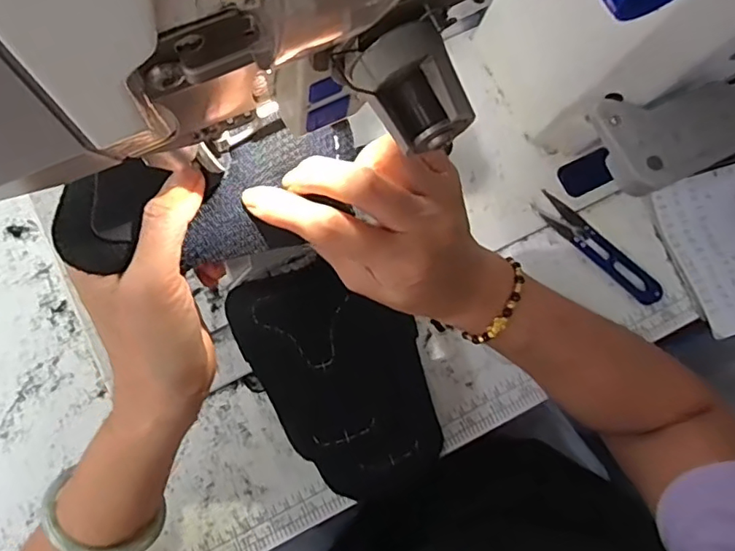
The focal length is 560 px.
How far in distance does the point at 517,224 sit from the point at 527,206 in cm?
1.7

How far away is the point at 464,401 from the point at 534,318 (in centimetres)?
12.1

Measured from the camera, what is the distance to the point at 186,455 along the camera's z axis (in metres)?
0.39

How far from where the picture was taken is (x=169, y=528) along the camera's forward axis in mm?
379

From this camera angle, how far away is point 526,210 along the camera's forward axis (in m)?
0.46

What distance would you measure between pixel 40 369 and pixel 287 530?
0.714ft

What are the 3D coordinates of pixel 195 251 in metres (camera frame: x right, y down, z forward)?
(-0.078, -0.011, 0.248)

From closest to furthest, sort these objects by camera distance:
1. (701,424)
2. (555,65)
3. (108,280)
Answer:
1. (108,280)
2. (701,424)
3. (555,65)

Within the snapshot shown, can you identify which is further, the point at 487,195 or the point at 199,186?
the point at 487,195

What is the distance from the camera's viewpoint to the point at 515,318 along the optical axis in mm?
318

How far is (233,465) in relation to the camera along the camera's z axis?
393 millimetres

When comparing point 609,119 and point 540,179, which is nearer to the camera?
point 609,119

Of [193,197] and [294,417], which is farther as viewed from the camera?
[294,417]

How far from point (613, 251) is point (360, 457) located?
25.6 cm

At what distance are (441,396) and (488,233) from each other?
13.4 cm

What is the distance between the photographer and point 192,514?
38.3 cm

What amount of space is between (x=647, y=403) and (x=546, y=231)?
156 mm

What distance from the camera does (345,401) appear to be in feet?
1.19

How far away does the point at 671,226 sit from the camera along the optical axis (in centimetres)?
45.8

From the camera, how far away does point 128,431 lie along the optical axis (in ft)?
0.81

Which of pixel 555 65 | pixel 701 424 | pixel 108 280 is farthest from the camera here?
pixel 555 65

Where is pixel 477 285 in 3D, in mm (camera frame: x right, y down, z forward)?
(56, 5, 292)

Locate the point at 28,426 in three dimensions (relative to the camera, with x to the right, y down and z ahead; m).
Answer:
(-0.246, 0.109, 0.390)
